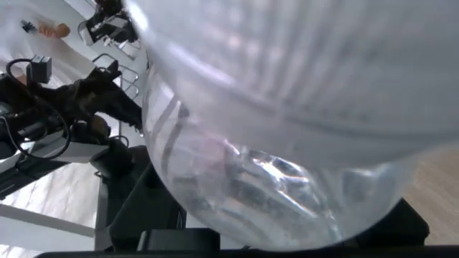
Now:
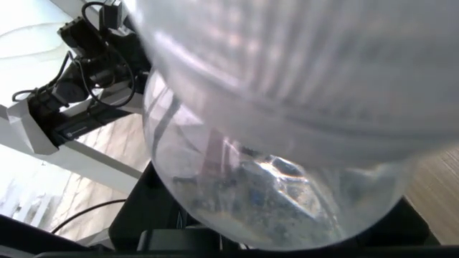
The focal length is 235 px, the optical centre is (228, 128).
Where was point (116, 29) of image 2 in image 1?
[46, 83]
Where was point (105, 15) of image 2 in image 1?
[33, 71]
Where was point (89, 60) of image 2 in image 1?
[16, 115]
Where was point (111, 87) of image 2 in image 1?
[43, 139]
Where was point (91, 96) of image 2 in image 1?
[20, 151]
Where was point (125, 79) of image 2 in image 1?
[60, 129]
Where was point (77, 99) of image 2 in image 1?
[3, 156]
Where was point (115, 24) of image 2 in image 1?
[45, 79]
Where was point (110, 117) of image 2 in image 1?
[44, 170]
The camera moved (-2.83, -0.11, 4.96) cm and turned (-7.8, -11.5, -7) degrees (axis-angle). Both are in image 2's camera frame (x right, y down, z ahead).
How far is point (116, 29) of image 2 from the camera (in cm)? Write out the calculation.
Match in image 1: (46, 83)
Lens distortion: small
Without the rotation = (46, 83) rotated by (7.8, 11.5, 7) degrees = (115, 39)
Parallax in y = 39 - 29 = 10 px
Pixels from centre = 39 - 128 = -89 px
Depth = (focal length * move down - pixels from centre * move ahead) / parallax = (235 * (-0.11) - (-89) * 4.96) / 10 = (-25.85 - (-441.44)) / 10 = 415.59 / 10 = 41.6 cm
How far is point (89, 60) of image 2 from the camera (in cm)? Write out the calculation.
Match in image 1: (16, 115)
Lens distortion: small
Without the rotation = (16, 115) rotated by (7.8, 11.5, 7) degrees = (90, 66)
Parallax in y = 66 - 60 = 6 px, too small to triangulate
Estimated depth: about 44.1 cm
